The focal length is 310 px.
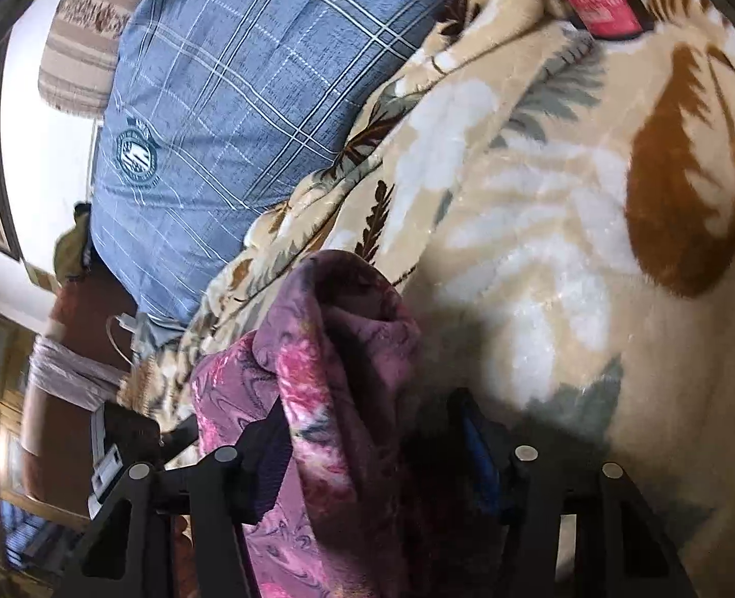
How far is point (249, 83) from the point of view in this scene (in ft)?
0.948

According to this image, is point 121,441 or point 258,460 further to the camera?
point 121,441

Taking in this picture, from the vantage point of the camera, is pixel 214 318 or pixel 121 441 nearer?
pixel 121 441

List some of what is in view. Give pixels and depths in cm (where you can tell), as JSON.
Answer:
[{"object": "red label", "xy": [604, 9]}, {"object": "round crest emblem", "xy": [135, 152], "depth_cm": 38.8}]

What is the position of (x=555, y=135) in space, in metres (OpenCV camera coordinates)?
(0.080, -0.071, 0.103)

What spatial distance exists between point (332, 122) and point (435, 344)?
11.17 inches

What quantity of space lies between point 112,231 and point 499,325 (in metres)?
0.811

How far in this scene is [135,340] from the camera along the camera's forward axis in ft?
2.322

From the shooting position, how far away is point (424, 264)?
123 mm

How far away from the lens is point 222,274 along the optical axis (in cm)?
52.0

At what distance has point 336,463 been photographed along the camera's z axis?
0.249 feet

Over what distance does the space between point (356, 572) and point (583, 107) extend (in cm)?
20.3

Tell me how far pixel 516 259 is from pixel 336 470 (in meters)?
0.092

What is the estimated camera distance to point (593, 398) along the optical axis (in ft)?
0.247

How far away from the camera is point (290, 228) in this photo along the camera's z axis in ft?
1.099

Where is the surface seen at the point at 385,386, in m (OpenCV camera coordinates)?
(0.006, 0.027, 0.095)

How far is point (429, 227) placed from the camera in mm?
159

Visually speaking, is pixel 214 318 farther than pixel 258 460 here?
Yes
